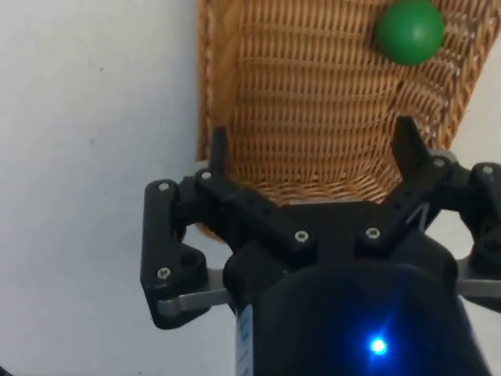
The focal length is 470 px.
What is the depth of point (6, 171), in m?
0.43
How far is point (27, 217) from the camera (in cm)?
46.1
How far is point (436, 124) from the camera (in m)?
0.35
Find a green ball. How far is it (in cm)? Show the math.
Location: (411, 27)
Edge pixels: (376, 32), (444, 32)
Size in pixels = 444 − 376 = 68 px
Actual size ≈ 4.5 cm
Depth = focal length × actual size / size in pixels = 470 × 4.5 / 68 = 31.1 cm
